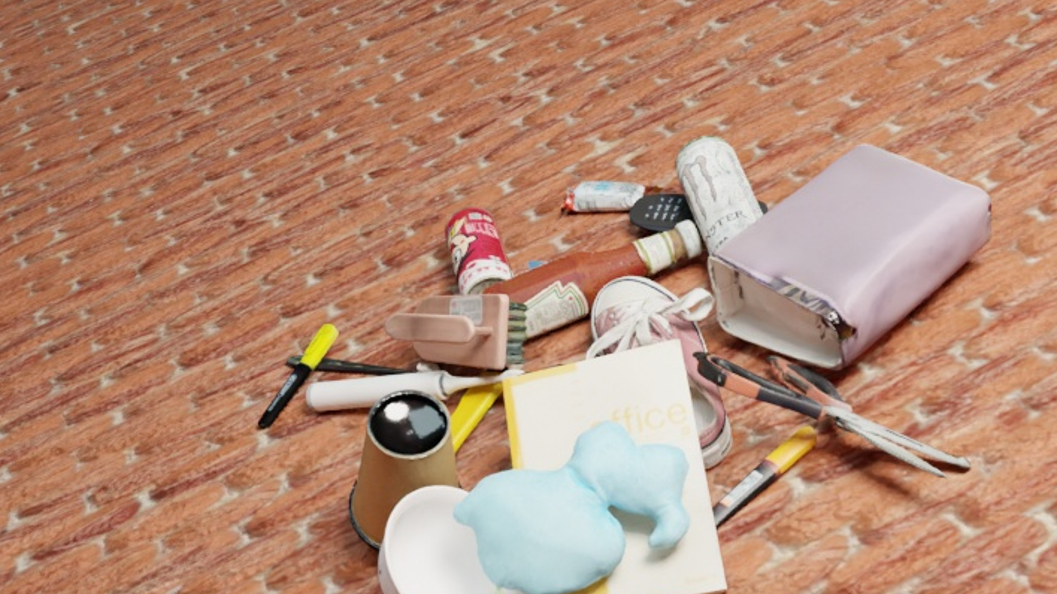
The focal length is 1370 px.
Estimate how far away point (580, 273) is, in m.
1.220
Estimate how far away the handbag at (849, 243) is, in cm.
113.7
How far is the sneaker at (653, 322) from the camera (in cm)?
112.6
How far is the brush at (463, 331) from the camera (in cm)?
119.4
